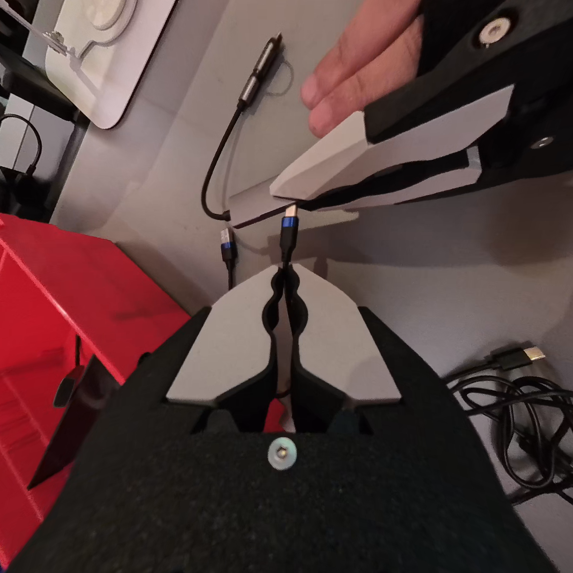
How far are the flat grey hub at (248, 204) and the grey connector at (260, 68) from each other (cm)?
About 13.1 centimeters.
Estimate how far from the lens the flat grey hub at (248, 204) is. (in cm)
About 15.3 centimeters.
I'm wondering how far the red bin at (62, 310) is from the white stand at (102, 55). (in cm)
About 30.4 centimeters.
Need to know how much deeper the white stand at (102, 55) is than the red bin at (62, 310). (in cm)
About 12.0 centimeters.
